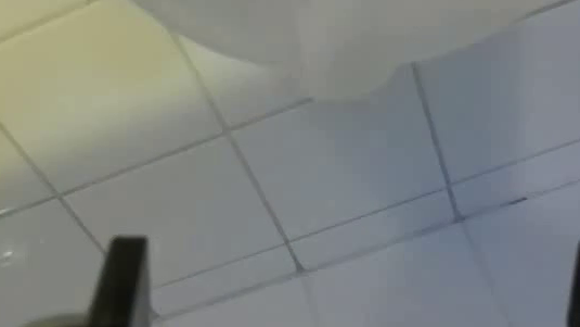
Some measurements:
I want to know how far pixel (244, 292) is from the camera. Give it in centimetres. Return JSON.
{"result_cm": 57.2}
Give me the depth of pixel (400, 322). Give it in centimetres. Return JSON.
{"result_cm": 53.1}
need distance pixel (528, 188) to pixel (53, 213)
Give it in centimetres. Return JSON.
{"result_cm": 31.0}
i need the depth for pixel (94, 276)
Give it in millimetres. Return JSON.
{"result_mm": 534}
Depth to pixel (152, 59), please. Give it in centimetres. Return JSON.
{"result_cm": 41.7}
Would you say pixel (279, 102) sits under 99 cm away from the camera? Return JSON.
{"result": true}
